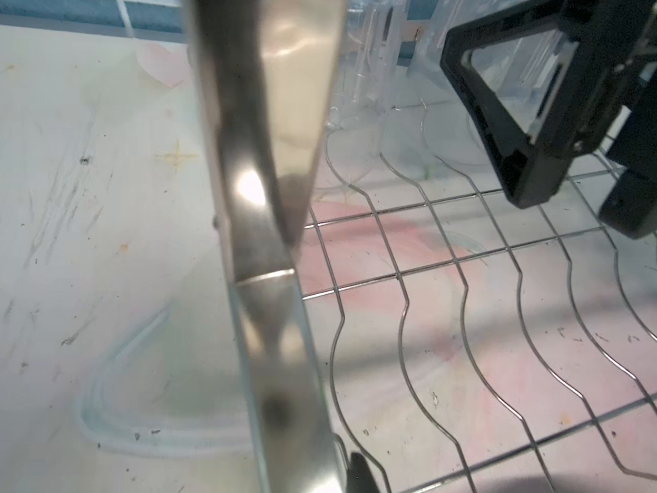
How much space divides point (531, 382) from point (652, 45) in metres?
0.187

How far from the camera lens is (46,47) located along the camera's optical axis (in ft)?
0.949

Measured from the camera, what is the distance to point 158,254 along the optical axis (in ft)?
0.747

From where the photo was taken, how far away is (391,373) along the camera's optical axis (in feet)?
0.708

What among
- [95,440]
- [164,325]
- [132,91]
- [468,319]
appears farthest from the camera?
[132,91]

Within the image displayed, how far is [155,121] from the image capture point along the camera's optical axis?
0.903 ft

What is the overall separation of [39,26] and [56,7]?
0.027 meters

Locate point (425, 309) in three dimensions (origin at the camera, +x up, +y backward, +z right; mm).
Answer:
(-40, -237, 65)

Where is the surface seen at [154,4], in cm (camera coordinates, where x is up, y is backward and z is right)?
(20.3, -32.7, -15.7)

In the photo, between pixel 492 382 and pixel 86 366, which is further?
pixel 492 382

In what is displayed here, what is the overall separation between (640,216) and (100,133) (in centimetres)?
31.4

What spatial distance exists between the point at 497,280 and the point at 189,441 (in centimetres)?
22.0

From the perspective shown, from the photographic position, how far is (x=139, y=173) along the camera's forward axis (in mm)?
253

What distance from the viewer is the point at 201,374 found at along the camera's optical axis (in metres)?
0.199

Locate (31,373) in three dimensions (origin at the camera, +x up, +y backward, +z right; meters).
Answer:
(-0.064, -0.186, -0.162)

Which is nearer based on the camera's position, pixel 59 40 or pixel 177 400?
pixel 177 400

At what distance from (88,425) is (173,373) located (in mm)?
46

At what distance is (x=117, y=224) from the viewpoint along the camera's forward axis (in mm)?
233

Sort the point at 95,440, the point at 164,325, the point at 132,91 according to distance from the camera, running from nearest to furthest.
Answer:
1. the point at 95,440
2. the point at 164,325
3. the point at 132,91

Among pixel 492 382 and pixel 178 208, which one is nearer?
pixel 492 382

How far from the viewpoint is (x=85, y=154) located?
253 mm

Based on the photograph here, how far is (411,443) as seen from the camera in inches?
7.90

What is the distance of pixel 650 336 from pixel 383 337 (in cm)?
19.9
